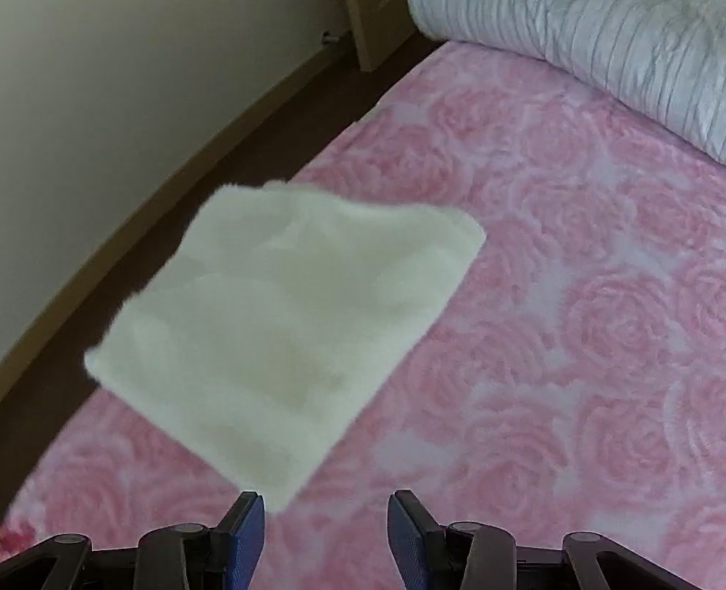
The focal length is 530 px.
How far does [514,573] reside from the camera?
0.249 ft

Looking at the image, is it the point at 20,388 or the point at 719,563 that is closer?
the point at 719,563

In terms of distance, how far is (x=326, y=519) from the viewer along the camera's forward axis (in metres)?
0.393

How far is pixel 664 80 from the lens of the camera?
0.562 meters

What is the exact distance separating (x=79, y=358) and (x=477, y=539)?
130.8 centimetres

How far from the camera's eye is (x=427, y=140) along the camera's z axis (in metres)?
0.638

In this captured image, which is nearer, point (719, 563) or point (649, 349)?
point (719, 563)

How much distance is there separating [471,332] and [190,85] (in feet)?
3.727

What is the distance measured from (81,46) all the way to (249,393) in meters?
0.979

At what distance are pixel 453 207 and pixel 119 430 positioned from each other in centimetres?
40.3

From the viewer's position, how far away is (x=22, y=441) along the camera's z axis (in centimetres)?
108.4

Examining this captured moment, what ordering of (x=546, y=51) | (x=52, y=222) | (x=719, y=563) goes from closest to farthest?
1. (x=719, y=563)
2. (x=546, y=51)
3. (x=52, y=222)

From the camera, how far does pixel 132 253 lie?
4.437 feet

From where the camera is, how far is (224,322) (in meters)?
0.454

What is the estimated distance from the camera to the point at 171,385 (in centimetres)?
43.1

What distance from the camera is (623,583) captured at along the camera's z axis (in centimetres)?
7.3

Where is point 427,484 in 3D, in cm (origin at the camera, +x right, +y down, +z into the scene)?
(5.1, 14.3, 40.0)

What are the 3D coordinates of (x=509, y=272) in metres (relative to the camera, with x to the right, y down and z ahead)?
(0.141, -0.024, 0.516)

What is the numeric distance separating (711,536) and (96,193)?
1331mm

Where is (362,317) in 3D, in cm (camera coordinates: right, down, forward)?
(0.0, 1.9, 45.8)

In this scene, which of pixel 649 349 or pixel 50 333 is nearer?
pixel 649 349

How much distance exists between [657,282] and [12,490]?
1.302m

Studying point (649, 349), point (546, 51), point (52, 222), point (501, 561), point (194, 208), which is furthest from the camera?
point (194, 208)
